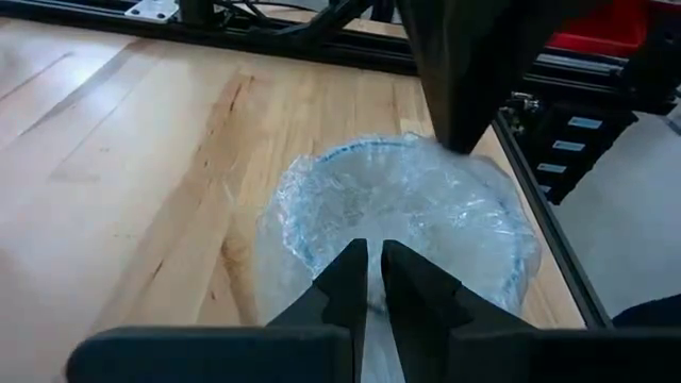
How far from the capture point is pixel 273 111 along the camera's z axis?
36.1 centimetres

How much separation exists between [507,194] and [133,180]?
10.40 inches

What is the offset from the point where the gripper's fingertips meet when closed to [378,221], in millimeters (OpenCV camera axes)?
(6, -7, 54)

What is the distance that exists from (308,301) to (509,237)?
10.9cm

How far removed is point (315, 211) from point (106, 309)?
14.6cm

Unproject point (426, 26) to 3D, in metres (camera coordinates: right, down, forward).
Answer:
(0.029, -0.060, 0.122)

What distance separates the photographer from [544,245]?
285 mm

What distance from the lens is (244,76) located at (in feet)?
1.318

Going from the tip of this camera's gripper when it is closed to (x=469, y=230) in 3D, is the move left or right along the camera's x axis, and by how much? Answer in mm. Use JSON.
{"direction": "right", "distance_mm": 47}

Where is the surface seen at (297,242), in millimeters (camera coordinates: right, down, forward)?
(-19, 19, 142)

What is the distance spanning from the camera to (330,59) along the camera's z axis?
0.453 meters

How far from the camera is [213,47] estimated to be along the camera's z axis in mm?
439

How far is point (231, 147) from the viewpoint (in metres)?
0.312

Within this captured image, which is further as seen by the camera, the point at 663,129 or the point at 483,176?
the point at 663,129

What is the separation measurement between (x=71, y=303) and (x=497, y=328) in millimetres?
234

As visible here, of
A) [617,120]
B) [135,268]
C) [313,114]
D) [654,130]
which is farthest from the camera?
[654,130]

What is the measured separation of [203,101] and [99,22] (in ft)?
0.725

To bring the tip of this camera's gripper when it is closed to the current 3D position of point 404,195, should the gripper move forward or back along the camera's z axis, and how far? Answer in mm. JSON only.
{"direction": "forward", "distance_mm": 57}

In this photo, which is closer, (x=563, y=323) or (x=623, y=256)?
(x=563, y=323)

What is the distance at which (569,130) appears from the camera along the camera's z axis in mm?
519

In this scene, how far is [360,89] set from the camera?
0.419 meters

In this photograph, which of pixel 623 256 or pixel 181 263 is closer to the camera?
pixel 181 263

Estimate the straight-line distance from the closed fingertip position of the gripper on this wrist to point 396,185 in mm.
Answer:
64

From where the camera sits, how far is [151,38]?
434 millimetres

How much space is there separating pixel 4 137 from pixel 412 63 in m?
0.430

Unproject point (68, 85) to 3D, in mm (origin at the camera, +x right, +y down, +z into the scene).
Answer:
(-276, -111, 341)

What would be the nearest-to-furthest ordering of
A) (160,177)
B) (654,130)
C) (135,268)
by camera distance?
(135,268)
(160,177)
(654,130)
